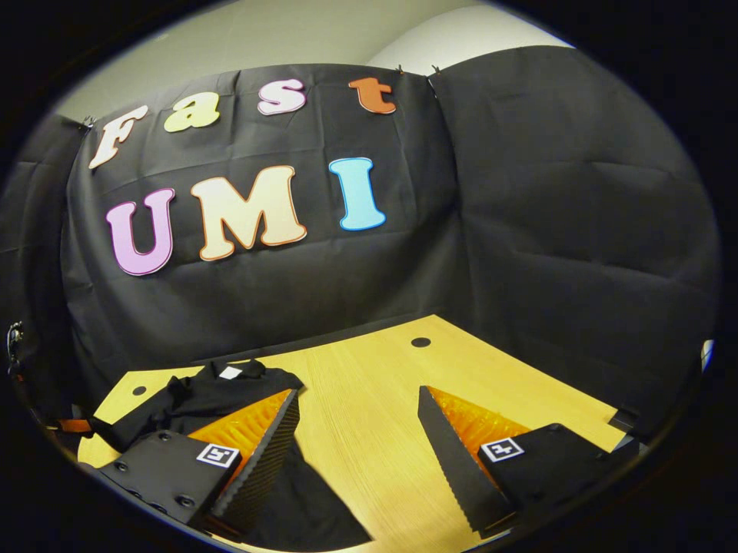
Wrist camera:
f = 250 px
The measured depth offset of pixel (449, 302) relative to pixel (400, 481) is 31.4in.
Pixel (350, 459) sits 11.3in from the camera.
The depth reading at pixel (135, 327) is 23.4in.
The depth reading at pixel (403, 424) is 14.2in.
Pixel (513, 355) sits 35.6in from the camera.
